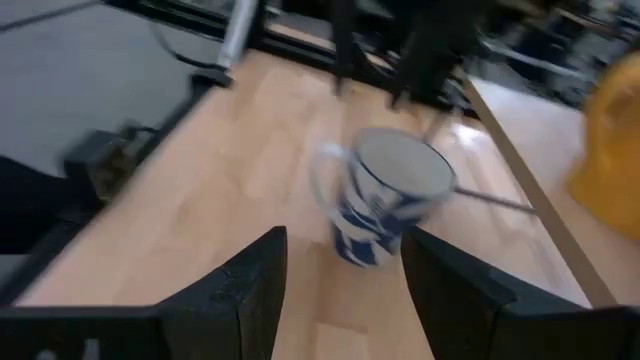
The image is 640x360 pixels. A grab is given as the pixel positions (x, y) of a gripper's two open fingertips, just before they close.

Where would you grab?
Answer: [[52, 168], [141, 183]]

